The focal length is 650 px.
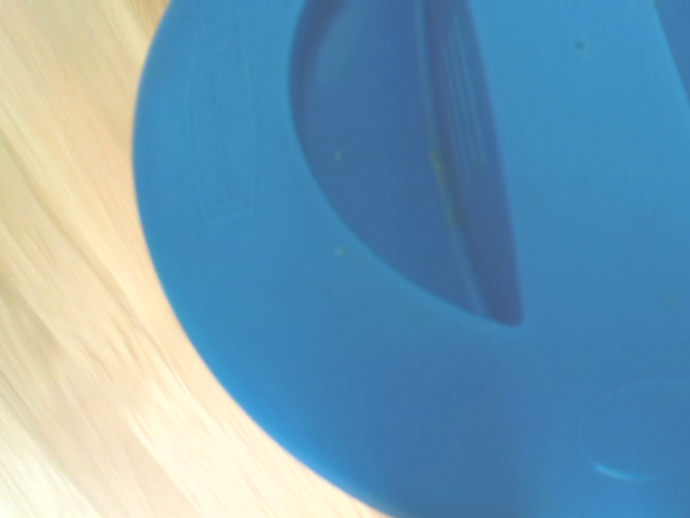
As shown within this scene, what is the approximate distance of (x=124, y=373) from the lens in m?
0.453

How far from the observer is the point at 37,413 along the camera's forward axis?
440 mm

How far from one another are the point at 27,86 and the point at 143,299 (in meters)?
0.150

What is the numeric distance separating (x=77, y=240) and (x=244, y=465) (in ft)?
0.674

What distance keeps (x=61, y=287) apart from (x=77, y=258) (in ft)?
0.071

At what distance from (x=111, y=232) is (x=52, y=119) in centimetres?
7.8

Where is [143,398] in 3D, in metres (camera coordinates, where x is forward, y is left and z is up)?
(0.460, 0.142, -0.102)

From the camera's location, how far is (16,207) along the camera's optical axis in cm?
41.1

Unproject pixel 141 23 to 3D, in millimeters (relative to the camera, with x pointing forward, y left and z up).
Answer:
(407, 126, 142)

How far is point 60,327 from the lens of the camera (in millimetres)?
434

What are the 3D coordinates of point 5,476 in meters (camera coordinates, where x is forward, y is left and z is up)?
(0.441, 0.228, -0.150)

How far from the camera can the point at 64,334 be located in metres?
0.435

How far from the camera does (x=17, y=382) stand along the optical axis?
432mm

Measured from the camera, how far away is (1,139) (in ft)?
1.310

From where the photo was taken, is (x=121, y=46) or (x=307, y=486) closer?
(x=121, y=46)

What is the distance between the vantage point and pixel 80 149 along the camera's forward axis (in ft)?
1.355

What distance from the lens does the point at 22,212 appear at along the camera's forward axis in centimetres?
41.2

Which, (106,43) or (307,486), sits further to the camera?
(307,486)

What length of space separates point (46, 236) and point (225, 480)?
21.9 cm

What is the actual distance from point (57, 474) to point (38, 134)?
9.04 inches
